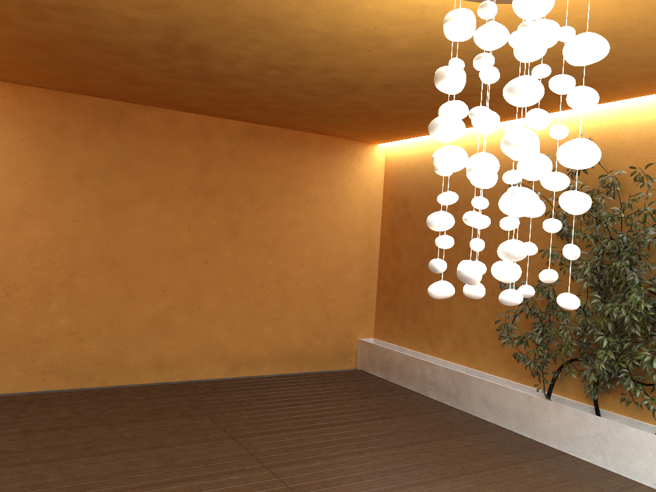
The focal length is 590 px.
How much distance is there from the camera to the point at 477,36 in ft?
8.81

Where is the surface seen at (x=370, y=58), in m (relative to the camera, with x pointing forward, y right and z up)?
(4.17, 0.30, 1.33)

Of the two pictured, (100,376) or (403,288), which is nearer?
(100,376)

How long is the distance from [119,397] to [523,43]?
5.05 meters

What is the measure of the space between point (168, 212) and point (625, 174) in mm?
4526

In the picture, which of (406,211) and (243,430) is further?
(406,211)

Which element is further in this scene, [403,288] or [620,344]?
[403,288]

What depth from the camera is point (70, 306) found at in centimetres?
601

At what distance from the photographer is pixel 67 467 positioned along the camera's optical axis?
13.4ft

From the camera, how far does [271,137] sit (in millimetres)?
7053

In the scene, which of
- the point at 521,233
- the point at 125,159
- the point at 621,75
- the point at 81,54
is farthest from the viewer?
the point at 125,159

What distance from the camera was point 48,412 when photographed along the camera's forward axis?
17.2 ft

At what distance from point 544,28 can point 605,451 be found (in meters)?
3.59

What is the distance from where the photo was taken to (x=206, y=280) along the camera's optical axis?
6722 mm

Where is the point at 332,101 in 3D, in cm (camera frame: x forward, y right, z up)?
(557, 4, 136)

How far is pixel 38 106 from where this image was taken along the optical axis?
19.0ft

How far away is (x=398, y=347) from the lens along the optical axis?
24.4 ft

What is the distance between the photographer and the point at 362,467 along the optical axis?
14.5 feet

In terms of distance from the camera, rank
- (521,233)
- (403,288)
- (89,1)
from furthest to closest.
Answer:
(403,288), (521,233), (89,1)

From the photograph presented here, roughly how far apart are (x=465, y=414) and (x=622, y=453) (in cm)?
166

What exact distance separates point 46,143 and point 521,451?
208 inches

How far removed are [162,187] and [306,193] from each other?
1.78 metres

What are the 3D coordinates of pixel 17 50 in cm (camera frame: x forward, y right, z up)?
(455, -239, 150)
